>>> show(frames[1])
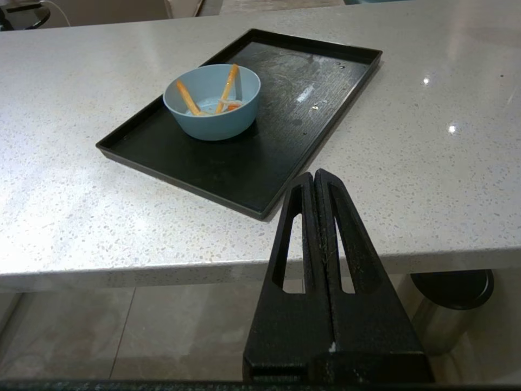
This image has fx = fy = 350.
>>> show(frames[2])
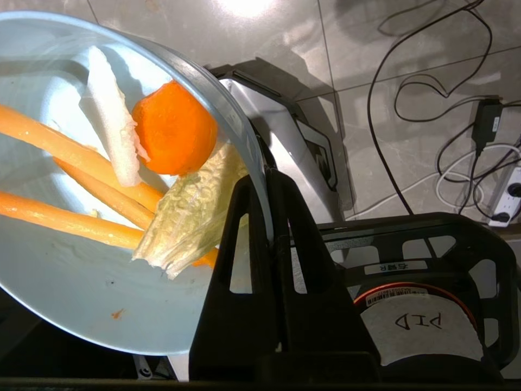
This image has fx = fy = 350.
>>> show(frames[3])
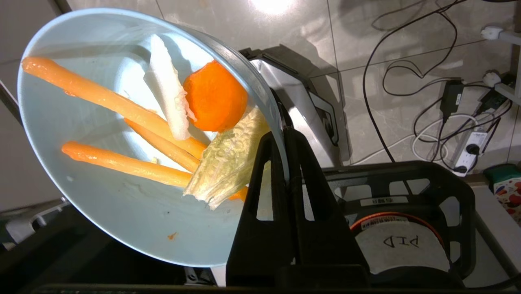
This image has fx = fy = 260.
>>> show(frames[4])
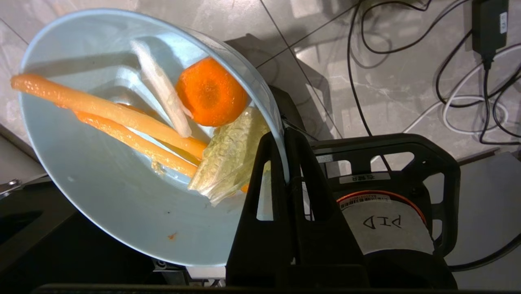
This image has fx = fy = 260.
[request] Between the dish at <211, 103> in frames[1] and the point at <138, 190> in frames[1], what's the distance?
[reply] about 6.7 inches
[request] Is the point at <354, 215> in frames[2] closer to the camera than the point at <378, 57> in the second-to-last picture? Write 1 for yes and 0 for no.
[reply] 0
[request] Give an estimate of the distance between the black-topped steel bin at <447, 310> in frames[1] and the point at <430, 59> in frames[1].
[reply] about 24.3 inches
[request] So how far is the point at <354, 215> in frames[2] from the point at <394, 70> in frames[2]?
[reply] about 18.8 inches
